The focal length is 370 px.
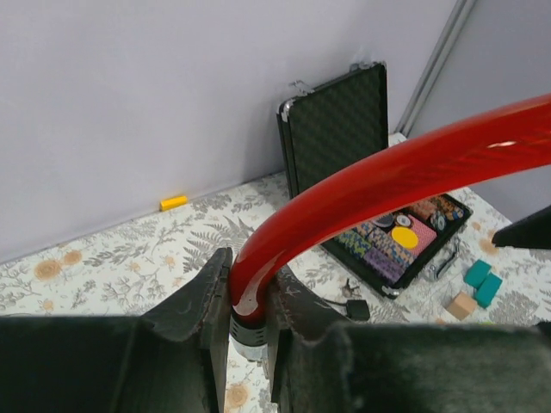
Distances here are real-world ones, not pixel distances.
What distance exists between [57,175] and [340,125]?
0.502 meters

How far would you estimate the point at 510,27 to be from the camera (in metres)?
0.742

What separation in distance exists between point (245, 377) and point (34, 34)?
505 mm

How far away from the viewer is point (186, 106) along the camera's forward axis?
582 mm

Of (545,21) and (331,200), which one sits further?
(545,21)

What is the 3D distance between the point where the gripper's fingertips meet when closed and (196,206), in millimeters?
589

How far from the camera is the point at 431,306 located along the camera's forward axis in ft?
2.119

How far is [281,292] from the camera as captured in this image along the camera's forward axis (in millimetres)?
96

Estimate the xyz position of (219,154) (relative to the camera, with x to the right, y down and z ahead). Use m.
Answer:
(-0.106, -0.099, 0.698)

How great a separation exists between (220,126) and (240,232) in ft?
0.644

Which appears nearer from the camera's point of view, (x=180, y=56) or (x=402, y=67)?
(x=180, y=56)

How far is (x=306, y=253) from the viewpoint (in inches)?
26.85

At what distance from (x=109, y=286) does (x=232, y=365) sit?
0.231 meters

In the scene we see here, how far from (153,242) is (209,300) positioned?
1.941ft

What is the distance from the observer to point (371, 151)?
826 mm

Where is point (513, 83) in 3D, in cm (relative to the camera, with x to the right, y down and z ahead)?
(47.6, -24.8, 76.8)

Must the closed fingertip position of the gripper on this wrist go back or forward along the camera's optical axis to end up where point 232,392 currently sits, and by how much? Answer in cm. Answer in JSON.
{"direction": "forward", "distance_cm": 35.2}

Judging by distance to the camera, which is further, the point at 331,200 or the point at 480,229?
the point at 480,229

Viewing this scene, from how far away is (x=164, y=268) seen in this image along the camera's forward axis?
61.2 cm

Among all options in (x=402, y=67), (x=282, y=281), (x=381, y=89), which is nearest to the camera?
(x=282, y=281)

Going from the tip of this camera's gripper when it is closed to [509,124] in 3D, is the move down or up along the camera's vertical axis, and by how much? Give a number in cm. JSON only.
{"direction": "up", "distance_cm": 3.3}

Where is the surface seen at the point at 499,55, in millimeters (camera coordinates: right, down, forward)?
(452, -305, 773)

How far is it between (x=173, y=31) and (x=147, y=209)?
331 mm

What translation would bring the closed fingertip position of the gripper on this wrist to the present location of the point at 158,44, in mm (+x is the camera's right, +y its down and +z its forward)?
(-146, -238, 339)

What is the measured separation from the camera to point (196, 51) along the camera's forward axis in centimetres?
52.7

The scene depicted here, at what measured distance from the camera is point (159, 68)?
51.2cm

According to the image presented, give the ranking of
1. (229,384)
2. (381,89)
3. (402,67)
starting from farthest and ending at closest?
(402,67)
(381,89)
(229,384)
